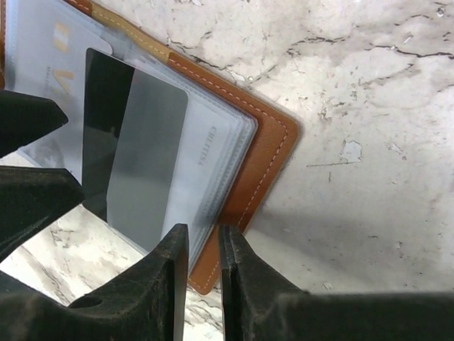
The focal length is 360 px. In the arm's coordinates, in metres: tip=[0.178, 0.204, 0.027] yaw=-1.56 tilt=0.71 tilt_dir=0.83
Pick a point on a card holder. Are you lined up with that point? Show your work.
Card holder: at (276, 136)
Spot straight below the gripper: (215, 222)
Error right in the image ≈ 0.023 m
Error up in the image ≈ 0.041 m
Image right, in the arm's axes = (cos(yaw), sin(yaw)) = (cos(-1.56), sin(-1.56)) = (0.011, -1.000)
Image up, in the arm's axes = (-sin(yaw), cos(yaw)) = (1.000, 0.011)
Move = error right × image right + error up × image up = 0.023 × (0.011, -1.000) + 0.041 × (1.000, 0.011) = (0.041, -0.023) m
New position = tip + move = (0.178, 0.204) + (0.041, -0.023) = (0.219, 0.181) m
Length of the move = √(0.041² + (-0.023)²) = 0.047 m
Lined up (within 0.02 m)? 0.047 ≥ 0.02, so no
